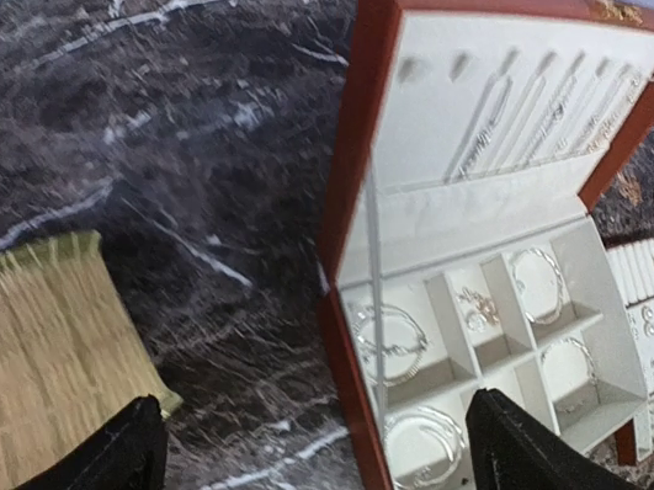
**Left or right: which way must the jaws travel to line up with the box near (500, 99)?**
Right

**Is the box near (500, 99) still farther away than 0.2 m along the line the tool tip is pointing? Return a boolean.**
False

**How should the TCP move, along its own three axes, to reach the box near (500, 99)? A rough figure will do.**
0.09 m to the right, 0.05 m up, 0.13 m forward

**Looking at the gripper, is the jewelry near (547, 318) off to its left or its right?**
Right

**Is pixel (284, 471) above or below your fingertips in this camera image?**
Below

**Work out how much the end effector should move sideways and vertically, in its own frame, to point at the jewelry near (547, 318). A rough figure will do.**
0.19 m to the right, 0.12 m down

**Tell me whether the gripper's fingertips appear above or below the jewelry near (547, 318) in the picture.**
Below

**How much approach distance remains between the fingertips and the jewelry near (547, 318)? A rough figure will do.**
Roughly 0.17 m

